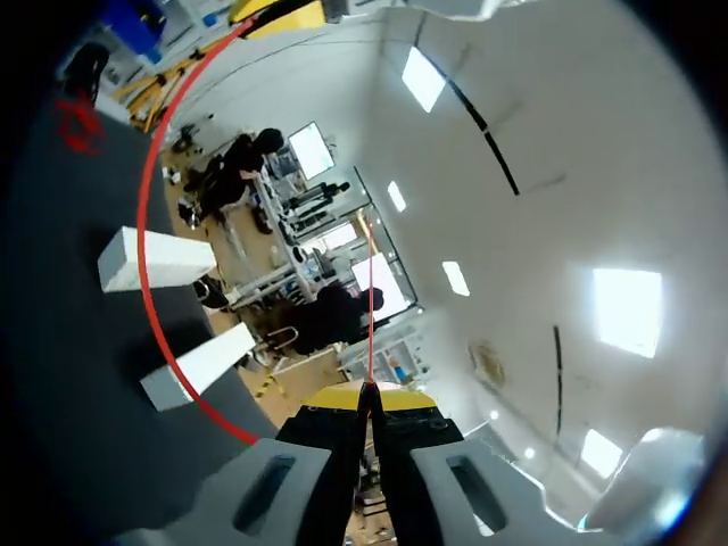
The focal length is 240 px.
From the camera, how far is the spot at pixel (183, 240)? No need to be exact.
0.4 metres
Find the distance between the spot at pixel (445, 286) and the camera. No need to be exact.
4.5 metres
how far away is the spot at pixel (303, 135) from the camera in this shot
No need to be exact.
2.2 metres
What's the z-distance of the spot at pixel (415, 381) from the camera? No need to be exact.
4.8 metres
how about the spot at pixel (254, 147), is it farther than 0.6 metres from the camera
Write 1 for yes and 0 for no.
1
